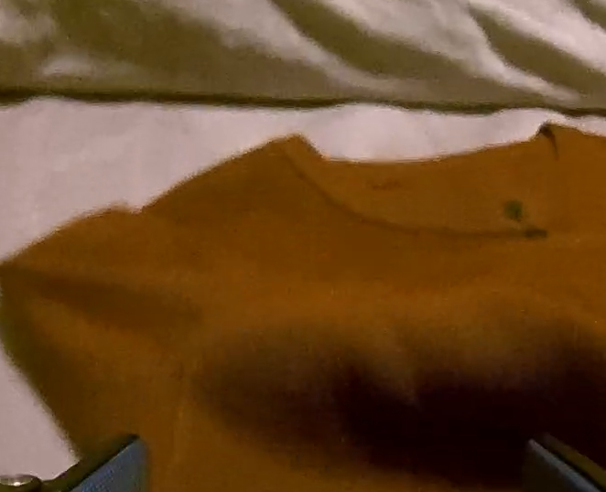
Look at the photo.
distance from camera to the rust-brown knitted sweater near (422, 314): 21.7 cm.
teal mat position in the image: No teal mat in view.
